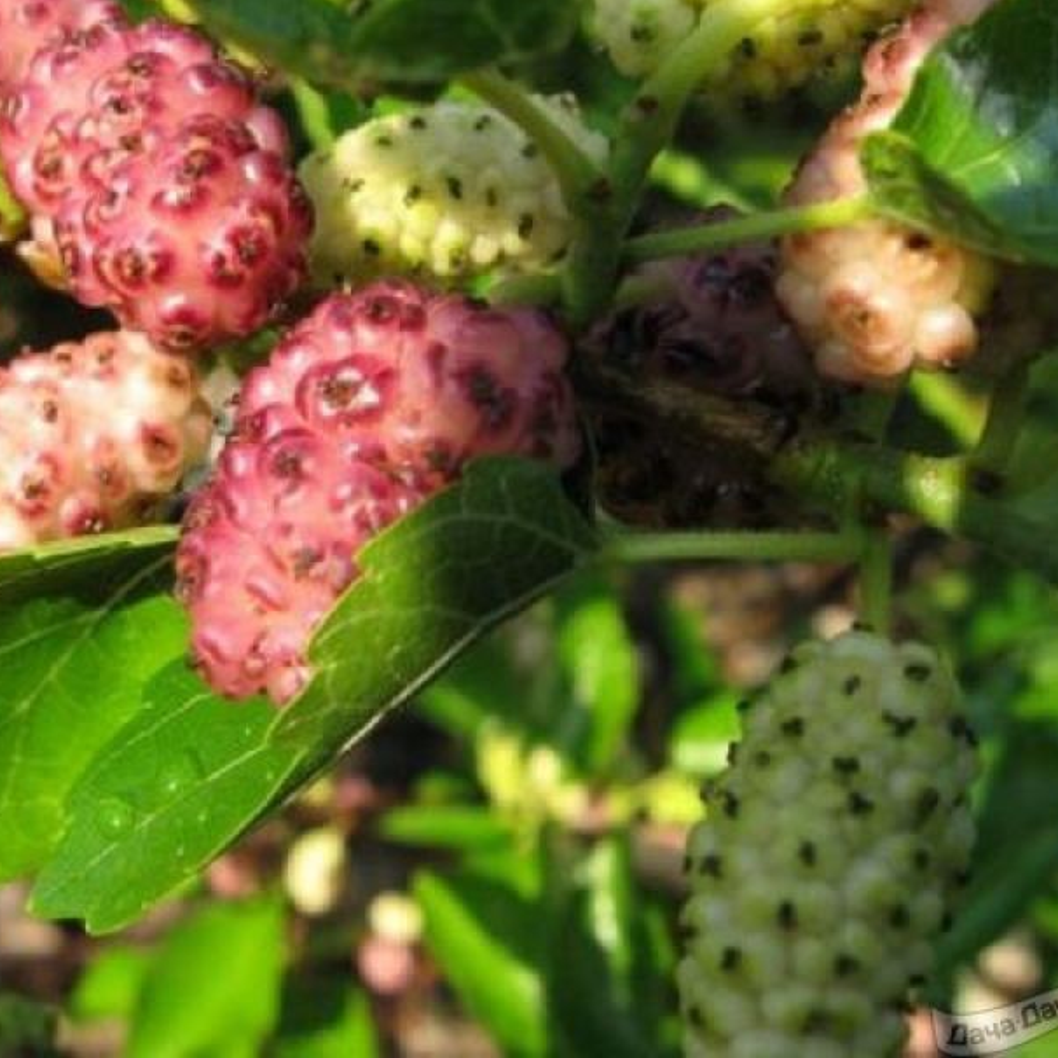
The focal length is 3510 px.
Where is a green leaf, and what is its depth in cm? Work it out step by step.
Pixel: (350, 693)
Opposite edges: (39, 908), (559, 489)
Size in the image = sqrt((559 - 39)^2 + (908 - 489)^2) = 668 px
Physical size: about 3.7 cm
Depth = focal length * physical size / size in the image = 3510 * 3.7 / 668 = 19.4 cm
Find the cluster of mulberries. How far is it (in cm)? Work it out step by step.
Pixel: (353, 461)
Opposite edges: (196, 659), (500, 311)
Size in the image = sqrt((500 - 196)^2 + (659 - 311)^2) = 462 px
Physical size: about 2.6 cm
Depth = focal length * physical size / size in the image = 3510 * 2.6 / 462 = 19.8 cm
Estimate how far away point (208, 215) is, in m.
0.200
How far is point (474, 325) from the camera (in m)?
0.195
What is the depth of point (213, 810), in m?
0.201
